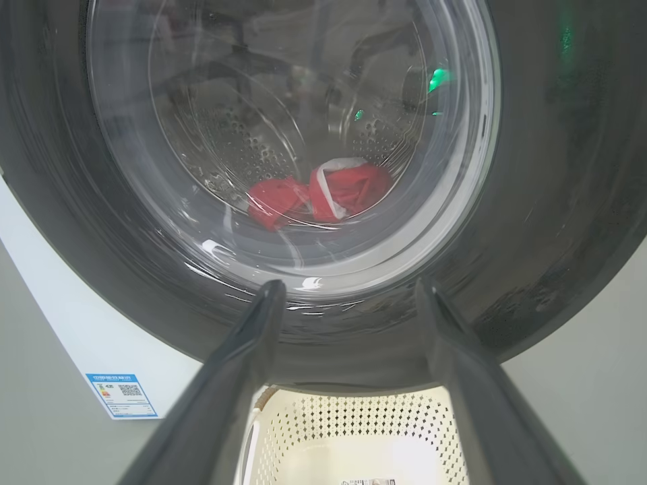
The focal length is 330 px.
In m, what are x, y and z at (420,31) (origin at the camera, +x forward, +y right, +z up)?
(0.289, 0.086, 0.186)

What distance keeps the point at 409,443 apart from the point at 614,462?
0.34 metres

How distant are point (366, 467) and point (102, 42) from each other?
1.954 feet

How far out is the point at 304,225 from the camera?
0.41 meters

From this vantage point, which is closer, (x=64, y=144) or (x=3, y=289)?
(x=64, y=144)

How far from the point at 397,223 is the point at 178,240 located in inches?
9.12

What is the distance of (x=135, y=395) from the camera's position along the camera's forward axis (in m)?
0.49

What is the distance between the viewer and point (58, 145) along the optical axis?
28.9cm

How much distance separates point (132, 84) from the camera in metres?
0.31

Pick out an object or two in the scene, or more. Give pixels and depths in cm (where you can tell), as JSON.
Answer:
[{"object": "door glass", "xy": [255, 135]}, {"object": "red clothes", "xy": [323, 195], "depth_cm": 41.6}]

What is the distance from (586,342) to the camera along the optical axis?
68.2 centimetres

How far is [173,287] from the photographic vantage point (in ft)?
1.12

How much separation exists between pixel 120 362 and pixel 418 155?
467 millimetres

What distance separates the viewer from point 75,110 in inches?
11.39

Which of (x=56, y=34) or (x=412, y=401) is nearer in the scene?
(x=56, y=34)

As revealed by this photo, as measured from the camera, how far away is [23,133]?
27.1 centimetres

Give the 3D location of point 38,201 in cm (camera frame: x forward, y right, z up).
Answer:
(29.4, -24.4, 3.5)
